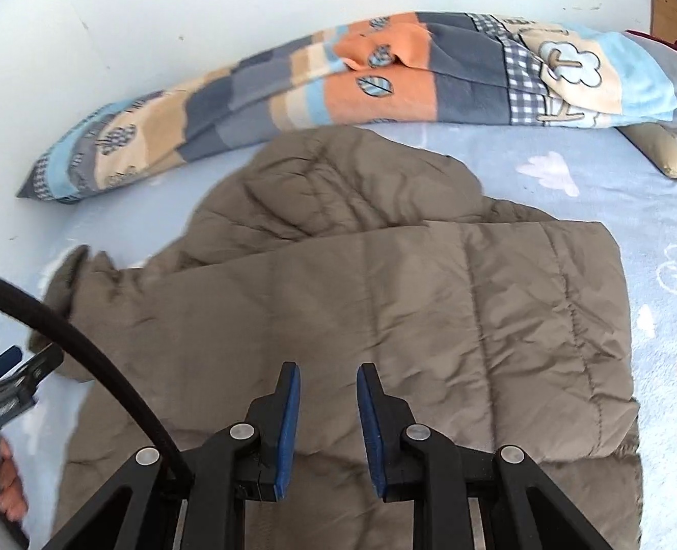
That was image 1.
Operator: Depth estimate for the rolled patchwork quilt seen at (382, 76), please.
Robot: 406 mm.
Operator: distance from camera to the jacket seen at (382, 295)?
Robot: 200 mm.
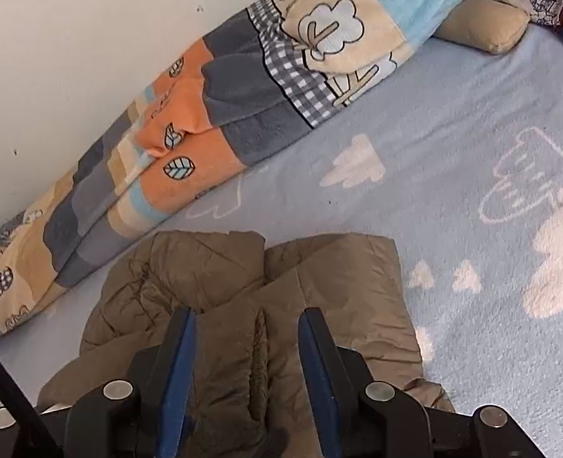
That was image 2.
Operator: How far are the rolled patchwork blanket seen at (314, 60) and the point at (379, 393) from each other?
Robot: 502 mm.
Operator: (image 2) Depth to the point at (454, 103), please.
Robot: 446 mm.
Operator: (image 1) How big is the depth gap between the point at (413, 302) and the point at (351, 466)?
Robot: 33 mm.
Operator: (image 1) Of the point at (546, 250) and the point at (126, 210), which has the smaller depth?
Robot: The point at (546, 250).
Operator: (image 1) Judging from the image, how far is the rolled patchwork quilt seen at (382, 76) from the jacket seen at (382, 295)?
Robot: 381 mm.
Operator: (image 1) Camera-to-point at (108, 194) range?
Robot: 636 mm.
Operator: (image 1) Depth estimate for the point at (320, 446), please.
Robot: 165 mm.
